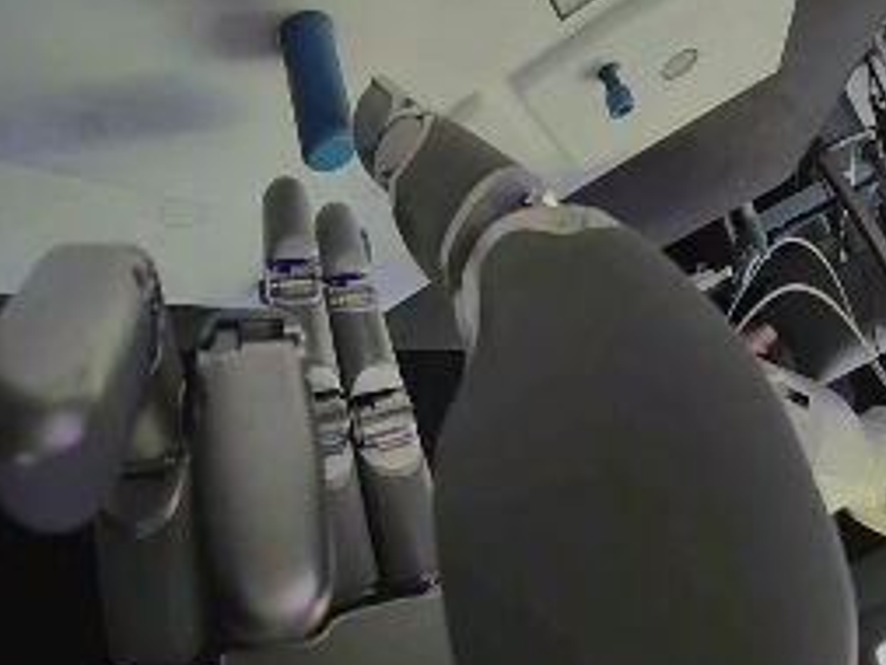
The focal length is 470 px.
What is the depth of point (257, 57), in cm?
14.5
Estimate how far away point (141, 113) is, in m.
0.140
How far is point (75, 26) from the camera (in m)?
0.099
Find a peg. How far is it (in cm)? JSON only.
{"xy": [316, 85], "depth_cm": 12.1}
